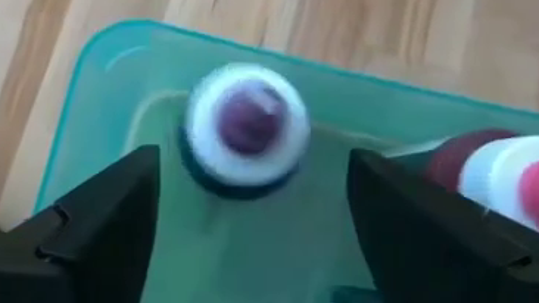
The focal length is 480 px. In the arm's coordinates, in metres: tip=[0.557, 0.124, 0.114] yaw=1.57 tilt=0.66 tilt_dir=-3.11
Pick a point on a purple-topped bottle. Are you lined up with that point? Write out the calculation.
Purple-topped bottle: at (246, 127)
Spot straight below the gripper: (251, 204)
Gap right in the picture ~ -0.002 m
Gap up in the picture ~ 0.022 m
Picture right, in the arm's axes = (cos(yaw), sin(yaw)) = (cos(1.57), sin(1.57)) = (0.001, 1.000)
Picture up, in the arm's axes = (-sin(yaw), cos(yaw)) = (-1.000, 0.001)
Move = gap right * picture right + gap up * picture up = -0.002 * (0.001, 1.000) + 0.022 * (-1.000, 0.001) = (-0.022, -0.002) m
New position = tip + move = (0.557, 0.124) + (-0.022, -0.002) = (0.535, 0.122) m
Distance to move = sqrt((-0.022)**2 + (-0.002)**2) = 0.022 m
Lined up (within 0.02 m)? 0.022 >= 0.02, so no
